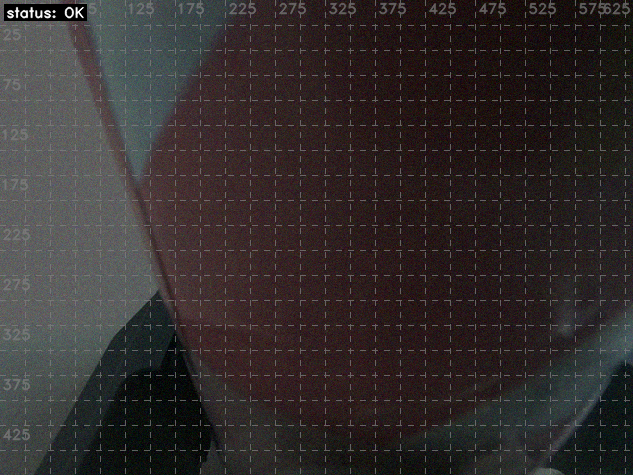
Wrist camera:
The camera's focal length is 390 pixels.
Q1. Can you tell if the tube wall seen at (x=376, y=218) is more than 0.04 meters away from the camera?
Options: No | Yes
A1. Yes

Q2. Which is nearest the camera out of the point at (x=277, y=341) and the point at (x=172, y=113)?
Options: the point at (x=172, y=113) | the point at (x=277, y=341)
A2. the point at (x=277, y=341)

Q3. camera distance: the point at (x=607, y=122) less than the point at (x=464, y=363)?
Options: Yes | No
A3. No

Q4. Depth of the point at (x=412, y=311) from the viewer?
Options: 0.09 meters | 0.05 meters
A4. 0.09 meters

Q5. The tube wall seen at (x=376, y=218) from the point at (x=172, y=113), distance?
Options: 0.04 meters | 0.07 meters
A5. 0.07 meters

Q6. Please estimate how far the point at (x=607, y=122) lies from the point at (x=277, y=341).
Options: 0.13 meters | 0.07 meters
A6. 0.13 meters

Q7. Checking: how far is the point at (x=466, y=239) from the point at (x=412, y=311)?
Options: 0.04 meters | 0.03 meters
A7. 0.03 meters

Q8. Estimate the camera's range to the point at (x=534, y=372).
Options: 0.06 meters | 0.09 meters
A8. 0.09 meters

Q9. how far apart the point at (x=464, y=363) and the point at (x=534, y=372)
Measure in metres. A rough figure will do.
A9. 0.02 meters

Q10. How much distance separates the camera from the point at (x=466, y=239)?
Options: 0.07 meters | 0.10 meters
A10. 0.10 meters

